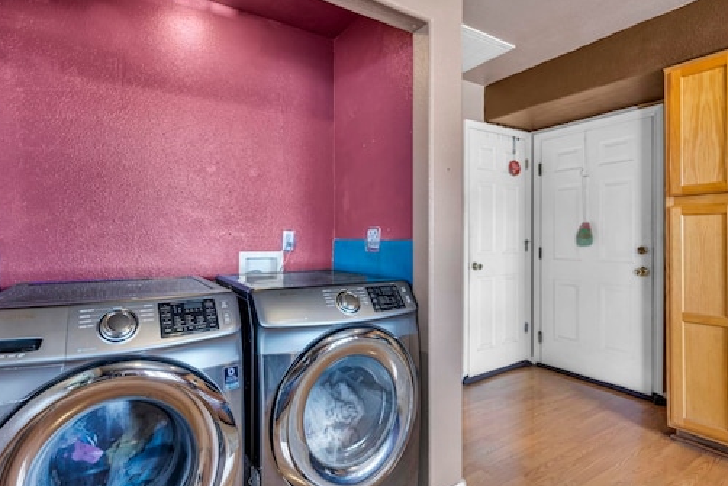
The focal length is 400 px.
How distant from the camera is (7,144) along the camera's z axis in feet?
4.65

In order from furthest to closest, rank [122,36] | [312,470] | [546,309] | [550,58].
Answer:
[546,309]
[550,58]
[122,36]
[312,470]

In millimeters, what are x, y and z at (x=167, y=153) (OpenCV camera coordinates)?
(-897, -408, 1743)

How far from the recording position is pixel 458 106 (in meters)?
1.70

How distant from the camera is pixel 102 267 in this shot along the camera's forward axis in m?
1.60

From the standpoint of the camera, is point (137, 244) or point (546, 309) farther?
point (546, 309)

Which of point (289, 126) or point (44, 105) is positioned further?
point (289, 126)

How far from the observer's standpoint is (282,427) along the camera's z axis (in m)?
1.22

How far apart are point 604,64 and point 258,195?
7.69 feet

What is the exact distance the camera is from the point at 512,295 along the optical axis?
350cm

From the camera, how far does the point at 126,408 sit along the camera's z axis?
1026 millimetres

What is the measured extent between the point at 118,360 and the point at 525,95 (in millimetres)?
3167

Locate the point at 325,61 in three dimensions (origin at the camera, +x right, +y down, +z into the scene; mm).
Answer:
(-224, -1009, 2227)

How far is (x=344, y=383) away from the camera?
1472 mm

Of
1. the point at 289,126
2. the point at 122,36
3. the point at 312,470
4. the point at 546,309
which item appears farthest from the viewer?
the point at 546,309

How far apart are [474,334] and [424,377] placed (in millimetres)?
1717

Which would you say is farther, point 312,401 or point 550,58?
point 550,58

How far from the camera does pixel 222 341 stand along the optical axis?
1.12m

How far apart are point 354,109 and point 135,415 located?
166 centimetres

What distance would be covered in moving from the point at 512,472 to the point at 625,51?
2505mm

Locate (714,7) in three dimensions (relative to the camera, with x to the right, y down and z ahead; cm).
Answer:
(181, -122, 229)

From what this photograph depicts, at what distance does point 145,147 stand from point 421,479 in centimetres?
184

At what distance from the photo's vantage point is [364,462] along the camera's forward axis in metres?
1.43
